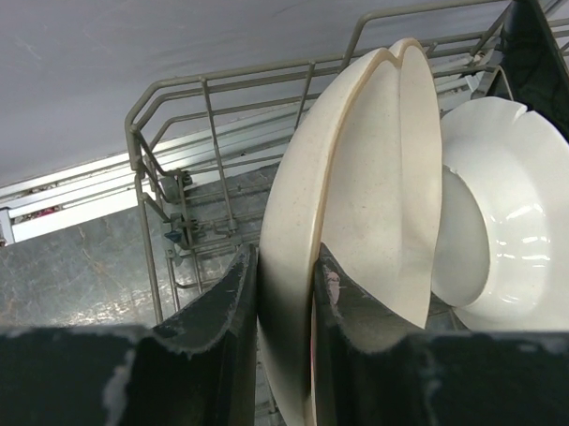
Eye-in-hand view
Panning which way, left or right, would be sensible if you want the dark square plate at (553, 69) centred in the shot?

Right.

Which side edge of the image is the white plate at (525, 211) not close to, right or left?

Left.

